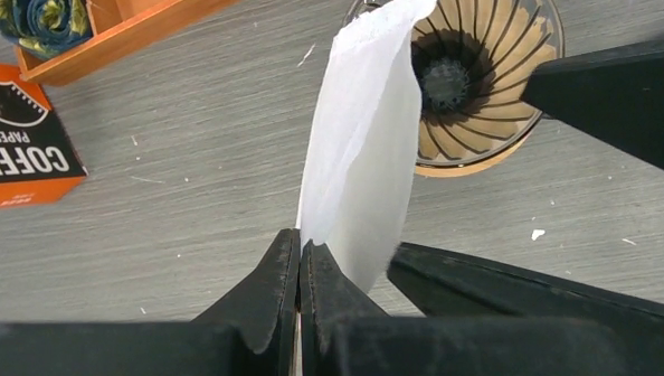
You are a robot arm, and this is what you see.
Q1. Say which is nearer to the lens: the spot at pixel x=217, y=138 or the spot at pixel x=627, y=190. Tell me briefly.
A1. The spot at pixel x=627, y=190 is in front.

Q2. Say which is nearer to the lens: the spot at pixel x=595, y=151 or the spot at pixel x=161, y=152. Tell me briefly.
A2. The spot at pixel x=595, y=151 is in front.

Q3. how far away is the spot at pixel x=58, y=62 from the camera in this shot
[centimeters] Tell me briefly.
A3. Approximately 41.6 cm.

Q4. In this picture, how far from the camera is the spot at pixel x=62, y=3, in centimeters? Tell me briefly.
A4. Maybe 42.1 cm.

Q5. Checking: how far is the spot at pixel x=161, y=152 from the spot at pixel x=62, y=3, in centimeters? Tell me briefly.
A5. My estimate is 16.0 cm.

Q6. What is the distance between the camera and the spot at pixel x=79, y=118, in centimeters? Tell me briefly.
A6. That's 46.9 cm.

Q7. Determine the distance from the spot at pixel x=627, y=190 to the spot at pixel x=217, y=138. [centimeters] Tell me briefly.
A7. It's about 34.0 cm.

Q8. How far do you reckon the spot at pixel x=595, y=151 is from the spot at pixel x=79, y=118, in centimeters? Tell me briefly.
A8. Looks like 46.5 cm.

